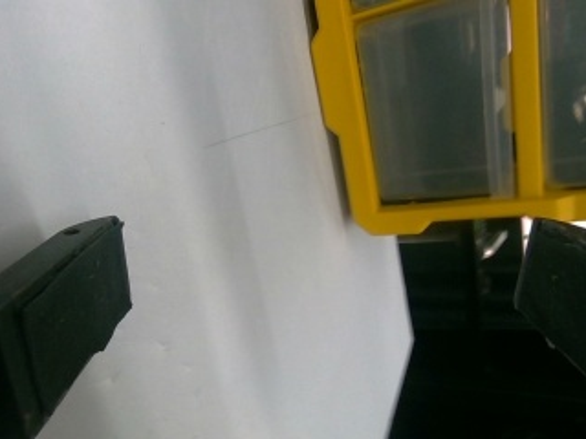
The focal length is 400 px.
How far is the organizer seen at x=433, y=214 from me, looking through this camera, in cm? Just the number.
24.7
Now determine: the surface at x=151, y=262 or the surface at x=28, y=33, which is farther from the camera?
surface at x=151, y=262
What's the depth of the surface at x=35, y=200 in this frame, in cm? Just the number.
9.0
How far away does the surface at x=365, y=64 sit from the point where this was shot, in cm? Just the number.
24.2
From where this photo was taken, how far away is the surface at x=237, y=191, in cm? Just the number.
16.3
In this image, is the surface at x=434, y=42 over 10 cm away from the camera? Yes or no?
yes
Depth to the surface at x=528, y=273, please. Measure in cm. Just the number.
8.8
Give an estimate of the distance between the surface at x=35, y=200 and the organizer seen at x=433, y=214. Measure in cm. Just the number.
21.4
